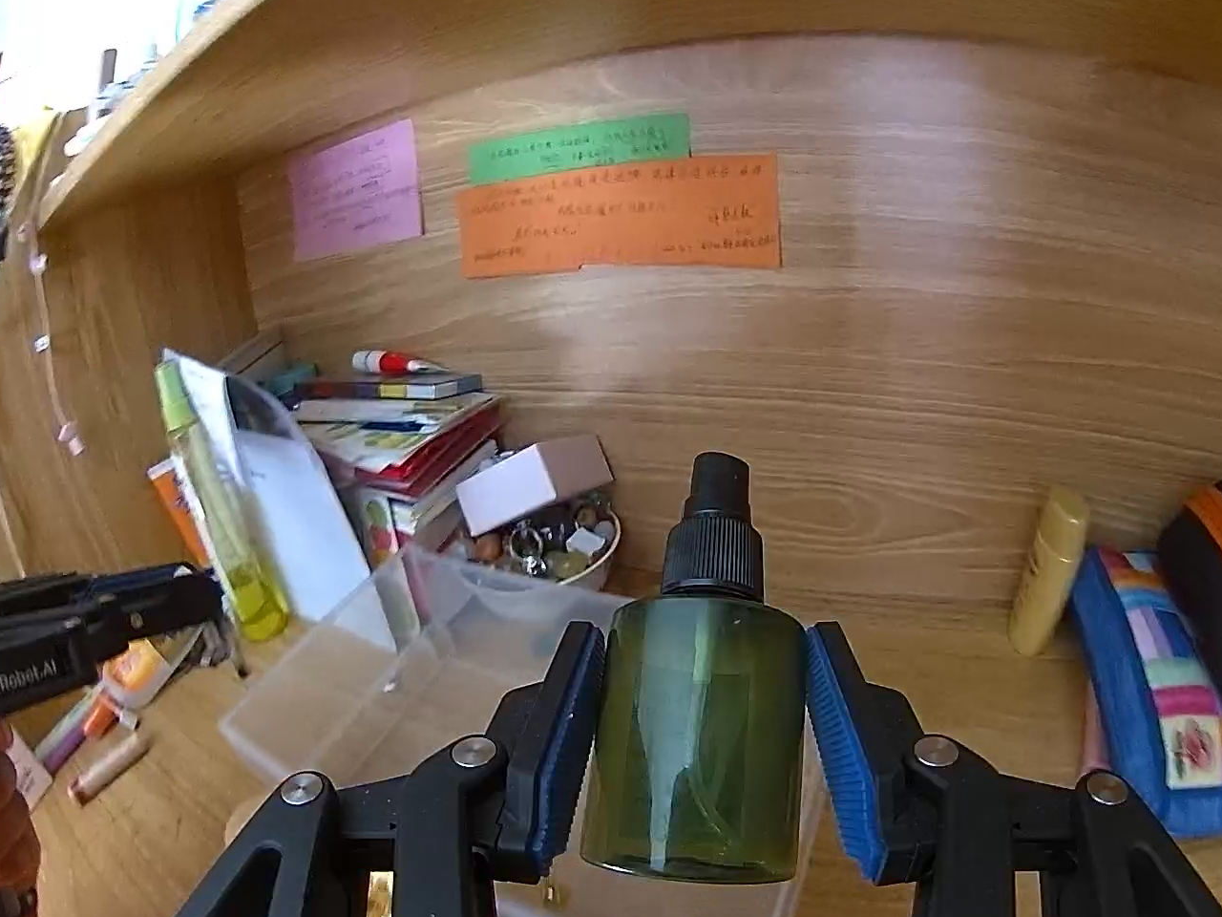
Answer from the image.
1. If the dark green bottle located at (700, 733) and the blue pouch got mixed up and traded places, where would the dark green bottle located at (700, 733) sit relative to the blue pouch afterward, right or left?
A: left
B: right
B
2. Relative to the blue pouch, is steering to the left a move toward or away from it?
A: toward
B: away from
B
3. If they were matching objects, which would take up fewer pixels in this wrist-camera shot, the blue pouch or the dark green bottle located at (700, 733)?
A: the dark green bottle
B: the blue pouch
B
